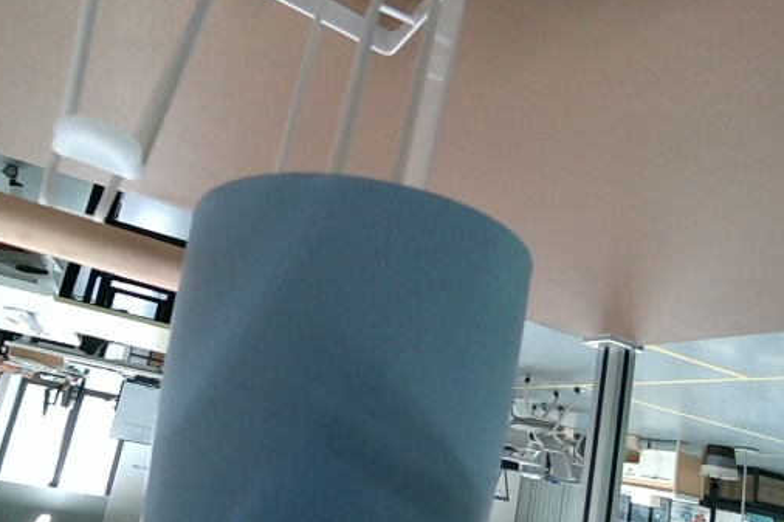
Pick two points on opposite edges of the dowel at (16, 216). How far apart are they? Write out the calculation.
Real size ≈ 1.3 cm
Opposite edges: (8, 243), (22, 198)
Size in pixels = √((22 - 8)² + (243 - 198)²) = 47 px
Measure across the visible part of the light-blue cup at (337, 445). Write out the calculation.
Real size ≈ 6.4 cm
Opposite edges: (158, 417), (498, 470)
Size in pixels = √((498 - 158)² + (470 - 417)²) = 344 px
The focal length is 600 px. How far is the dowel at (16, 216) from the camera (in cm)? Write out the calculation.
Depth = focal length · real size / size in pixels = 600 · 1.3 / 47 = 16.6 cm
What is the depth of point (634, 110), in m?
0.333
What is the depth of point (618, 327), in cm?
78.5
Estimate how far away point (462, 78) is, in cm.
33.5
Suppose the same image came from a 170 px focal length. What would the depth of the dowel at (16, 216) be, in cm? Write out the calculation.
Depth = focal length · real size / size in pixels = 170 · 1.3 / 47 = 4.7 cm
